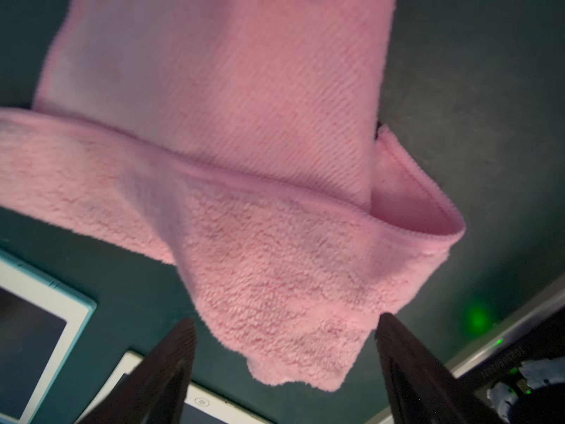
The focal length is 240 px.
**Question:** Checking: how far is pixel (30, 140) from my camera right now?
**Answer:** Pixel (30, 140) sits about 10.6 cm away.

**Question:** What distance is pixel (490, 372) from the camera at?
**Answer:** I'd estimate 16.0 cm.

**Question:** Depth of pixel (17, 337) from the viewer?
**Answer:** The camera is 19.1 cm from pixel (17, 337).

